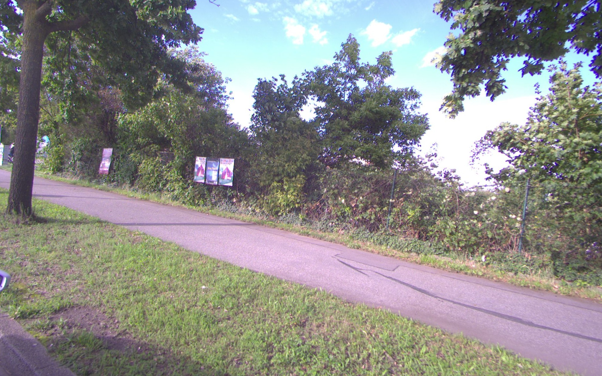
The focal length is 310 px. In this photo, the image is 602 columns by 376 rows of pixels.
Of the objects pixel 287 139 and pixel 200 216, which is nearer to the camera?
pixel 200 216

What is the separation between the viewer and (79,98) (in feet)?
29.8

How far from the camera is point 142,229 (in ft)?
22.3

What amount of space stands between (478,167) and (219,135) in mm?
8141

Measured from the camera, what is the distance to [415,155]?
10.0 m

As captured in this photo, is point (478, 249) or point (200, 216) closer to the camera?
point (478, 249)

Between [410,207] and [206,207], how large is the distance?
6.59m

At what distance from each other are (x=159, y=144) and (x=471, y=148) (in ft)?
39.4

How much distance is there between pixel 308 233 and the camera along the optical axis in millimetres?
7957

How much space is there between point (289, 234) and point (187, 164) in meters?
5.42

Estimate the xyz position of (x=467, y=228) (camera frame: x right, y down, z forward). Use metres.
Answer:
(3.58, 0.84, 6.61)

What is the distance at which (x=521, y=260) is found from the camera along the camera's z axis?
19.5 ft

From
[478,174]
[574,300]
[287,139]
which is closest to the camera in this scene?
[574,300]

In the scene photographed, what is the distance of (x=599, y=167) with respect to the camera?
657cm

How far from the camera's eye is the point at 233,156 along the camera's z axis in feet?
35.4

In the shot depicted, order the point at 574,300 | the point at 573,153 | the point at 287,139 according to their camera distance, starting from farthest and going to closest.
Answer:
1. the point at 287,139
2. the point at 573,153
3. the point at 574,300

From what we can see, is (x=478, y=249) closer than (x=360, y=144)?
Yes

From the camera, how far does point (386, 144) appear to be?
9405 mm

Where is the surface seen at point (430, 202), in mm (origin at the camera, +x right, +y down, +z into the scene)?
(3386, 372, 8105)

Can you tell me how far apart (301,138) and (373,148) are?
2.21 m

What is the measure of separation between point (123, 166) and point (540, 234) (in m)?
15.1

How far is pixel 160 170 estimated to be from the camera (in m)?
11.9

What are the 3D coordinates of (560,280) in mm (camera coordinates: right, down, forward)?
(4727, 1622, 5586)
